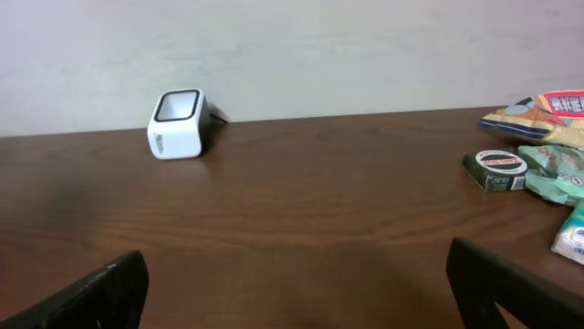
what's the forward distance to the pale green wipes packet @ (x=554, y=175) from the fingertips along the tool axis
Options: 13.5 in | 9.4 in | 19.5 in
9.4 in

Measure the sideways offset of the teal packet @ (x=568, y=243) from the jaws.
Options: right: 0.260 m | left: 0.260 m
right: 0.260 m

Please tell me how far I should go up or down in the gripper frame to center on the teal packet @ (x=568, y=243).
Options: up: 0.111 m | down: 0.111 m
down: 0.111 m

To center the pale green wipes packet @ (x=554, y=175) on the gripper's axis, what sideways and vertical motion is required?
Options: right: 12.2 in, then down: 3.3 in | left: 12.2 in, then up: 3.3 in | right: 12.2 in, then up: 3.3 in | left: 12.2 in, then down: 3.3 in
right: 12.2 in, then down: 3.3 in

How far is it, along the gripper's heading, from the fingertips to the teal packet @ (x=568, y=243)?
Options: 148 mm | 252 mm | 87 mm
148 mm

